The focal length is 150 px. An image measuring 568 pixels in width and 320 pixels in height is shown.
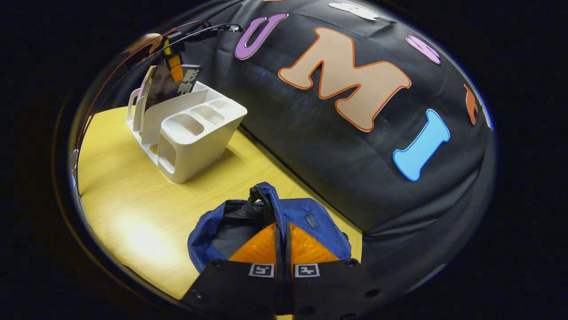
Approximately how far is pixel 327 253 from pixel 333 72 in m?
0.475

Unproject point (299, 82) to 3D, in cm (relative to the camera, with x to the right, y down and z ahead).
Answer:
(4.7, -29.7, 39.4)

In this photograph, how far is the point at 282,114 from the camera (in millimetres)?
478

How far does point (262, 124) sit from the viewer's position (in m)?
0.532

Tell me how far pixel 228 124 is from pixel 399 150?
514 mm

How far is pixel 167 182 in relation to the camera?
257mm

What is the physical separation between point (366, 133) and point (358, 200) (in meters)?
0.297

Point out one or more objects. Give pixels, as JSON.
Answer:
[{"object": "schoolbag", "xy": [310, 222]}]

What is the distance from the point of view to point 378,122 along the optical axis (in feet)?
1.144

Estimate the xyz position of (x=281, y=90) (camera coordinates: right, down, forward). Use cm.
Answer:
(-1.1, -28.7, 43.1)

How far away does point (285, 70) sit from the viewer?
0.386m

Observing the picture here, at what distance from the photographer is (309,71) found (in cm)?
35.9

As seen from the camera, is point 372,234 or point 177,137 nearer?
point 177,137

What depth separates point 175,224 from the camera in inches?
8.13

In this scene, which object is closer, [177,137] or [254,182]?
[177,137]

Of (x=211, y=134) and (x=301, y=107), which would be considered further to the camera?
(x=301, y=107)

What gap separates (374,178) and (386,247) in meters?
0.467

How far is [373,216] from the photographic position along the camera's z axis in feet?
1.601
